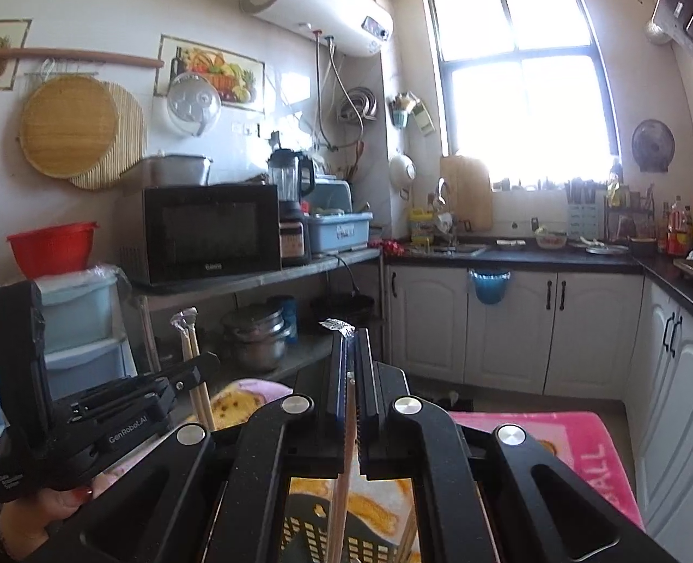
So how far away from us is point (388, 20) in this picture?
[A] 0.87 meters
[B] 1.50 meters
[B]
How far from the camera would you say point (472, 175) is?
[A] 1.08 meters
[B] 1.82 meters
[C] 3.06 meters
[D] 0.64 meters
[B]
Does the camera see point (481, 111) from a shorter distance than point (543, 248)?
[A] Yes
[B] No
[B]
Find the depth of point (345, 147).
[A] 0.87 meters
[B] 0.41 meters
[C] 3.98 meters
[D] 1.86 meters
[D]
